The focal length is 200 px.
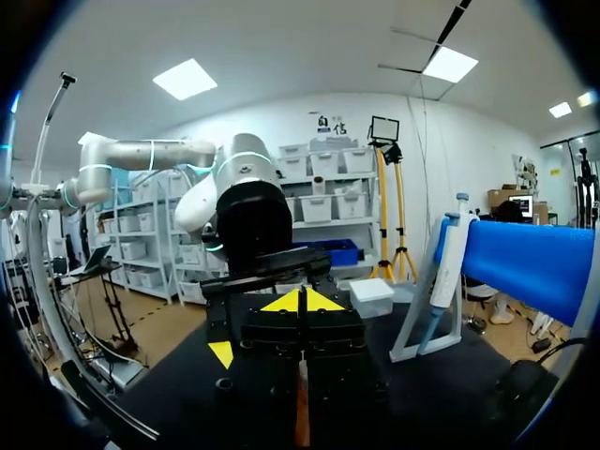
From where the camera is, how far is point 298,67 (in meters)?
1.732

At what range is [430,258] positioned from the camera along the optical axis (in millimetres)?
262

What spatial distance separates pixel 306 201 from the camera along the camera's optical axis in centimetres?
173.6

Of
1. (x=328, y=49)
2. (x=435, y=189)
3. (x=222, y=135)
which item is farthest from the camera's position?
(x=222, y=135)

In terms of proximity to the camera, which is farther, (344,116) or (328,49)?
(344,116)

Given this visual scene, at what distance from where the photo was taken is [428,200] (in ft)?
7.249

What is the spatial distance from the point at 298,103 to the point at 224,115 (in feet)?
3.534

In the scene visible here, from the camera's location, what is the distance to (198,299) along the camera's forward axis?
1945mm

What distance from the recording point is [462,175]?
214.8 centimetres

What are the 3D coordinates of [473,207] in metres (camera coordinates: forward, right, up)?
(2.133, 2.526, 0.168)

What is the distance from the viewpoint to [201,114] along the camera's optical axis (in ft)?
7.888

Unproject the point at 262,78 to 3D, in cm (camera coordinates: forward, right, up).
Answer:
(185.9, -49.2, 165.0)

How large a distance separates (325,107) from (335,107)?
123mm

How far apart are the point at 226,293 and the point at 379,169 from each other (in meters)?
1.724

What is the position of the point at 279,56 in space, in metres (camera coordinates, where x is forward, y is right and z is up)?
(1.515, -0.248, 1.664)

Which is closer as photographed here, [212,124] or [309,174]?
[309,174]

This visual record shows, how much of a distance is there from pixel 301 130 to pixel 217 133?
120.3 cm

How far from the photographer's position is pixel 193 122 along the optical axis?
2.460 metres

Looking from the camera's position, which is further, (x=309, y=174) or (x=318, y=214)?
(x=309, y=174)

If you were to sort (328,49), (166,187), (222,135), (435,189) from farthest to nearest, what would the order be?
(222,135) > (435,189) > (166,187) > (328,49)

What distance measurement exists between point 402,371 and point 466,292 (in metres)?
2.176

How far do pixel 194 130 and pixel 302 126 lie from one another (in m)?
1.652

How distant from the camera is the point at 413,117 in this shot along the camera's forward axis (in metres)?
2.189
